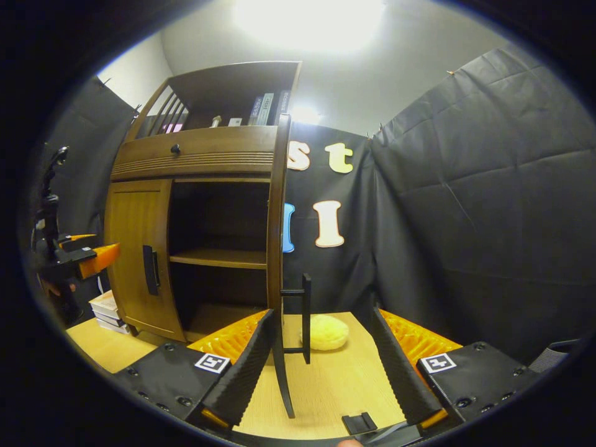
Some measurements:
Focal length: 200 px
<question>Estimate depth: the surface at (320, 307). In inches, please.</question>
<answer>48.0 in</answer>
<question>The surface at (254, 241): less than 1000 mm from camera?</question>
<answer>Yes</answer>
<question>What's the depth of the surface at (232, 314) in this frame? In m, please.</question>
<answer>0.681 m</answer>
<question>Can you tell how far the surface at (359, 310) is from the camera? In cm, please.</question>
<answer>115.9 cm</answer>
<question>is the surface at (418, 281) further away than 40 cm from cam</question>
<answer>Yes</answer>
